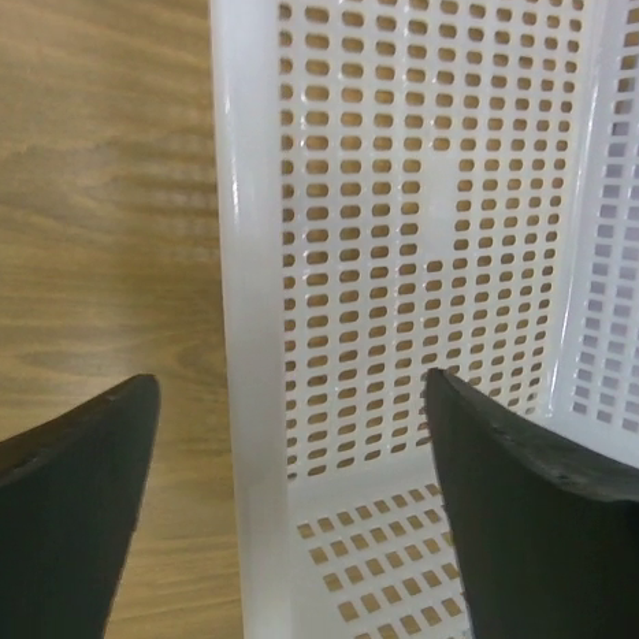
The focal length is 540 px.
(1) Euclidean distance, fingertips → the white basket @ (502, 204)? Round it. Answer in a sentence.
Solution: Right now, the white basket @ (502, 204) is 18 cm from the gripper tips.
